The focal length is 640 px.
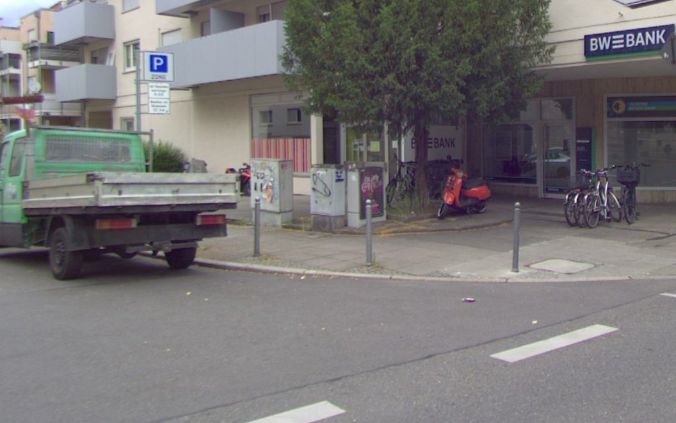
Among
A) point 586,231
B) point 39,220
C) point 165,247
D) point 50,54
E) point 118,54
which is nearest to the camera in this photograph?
point 165,247

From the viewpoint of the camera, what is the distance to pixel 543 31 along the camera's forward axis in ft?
39.5

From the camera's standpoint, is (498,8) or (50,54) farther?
(50,54)

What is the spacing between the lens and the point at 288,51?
13.0m

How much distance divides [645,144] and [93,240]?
13725 mm

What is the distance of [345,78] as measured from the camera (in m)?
11.4

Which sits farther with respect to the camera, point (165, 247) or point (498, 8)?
point (498, 8)

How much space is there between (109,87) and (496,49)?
25.8m

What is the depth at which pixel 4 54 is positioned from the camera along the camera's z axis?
4160 centimetres

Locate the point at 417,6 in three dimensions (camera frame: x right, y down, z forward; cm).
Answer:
(144, -357, 1120)

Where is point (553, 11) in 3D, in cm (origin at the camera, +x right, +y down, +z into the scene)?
(495, -441, 1379)

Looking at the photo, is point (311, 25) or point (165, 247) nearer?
point (165, 247)

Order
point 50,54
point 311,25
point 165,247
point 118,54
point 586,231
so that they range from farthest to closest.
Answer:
1. point 50,54
2. point 118,54
3. point 311,25
4. point 586,231
5. point 165,247

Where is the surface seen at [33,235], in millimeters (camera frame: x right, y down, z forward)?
(-4569, 309, 10541)

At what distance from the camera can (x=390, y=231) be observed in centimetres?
1212

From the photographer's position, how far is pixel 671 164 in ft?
52.3

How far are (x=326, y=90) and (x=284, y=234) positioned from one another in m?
2.83

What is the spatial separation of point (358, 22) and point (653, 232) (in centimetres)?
663

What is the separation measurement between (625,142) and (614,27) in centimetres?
445

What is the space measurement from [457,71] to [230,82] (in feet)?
49.6

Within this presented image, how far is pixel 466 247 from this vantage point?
1012 cm

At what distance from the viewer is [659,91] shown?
15754 millimetres

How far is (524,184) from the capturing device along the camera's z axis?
18.4 metres
